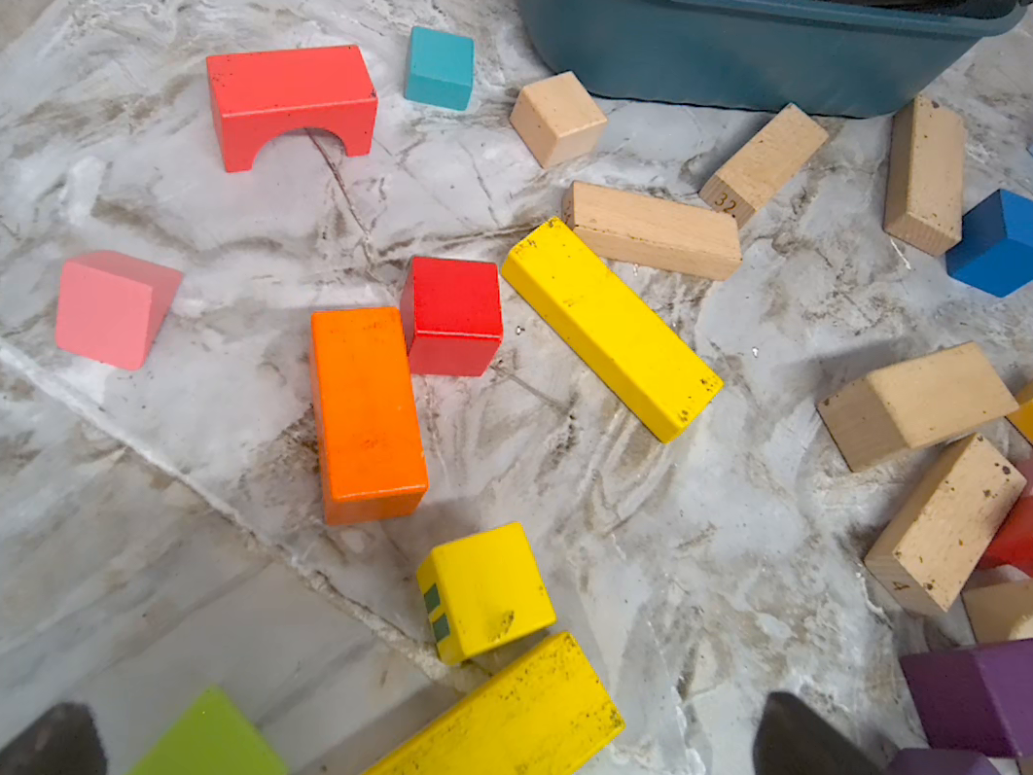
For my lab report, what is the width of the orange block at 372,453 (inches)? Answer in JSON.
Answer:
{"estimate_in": 1.1}
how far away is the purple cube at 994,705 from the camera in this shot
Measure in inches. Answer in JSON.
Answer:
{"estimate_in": 7.7}
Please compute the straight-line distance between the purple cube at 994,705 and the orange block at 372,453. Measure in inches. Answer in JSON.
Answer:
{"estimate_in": 7.9}
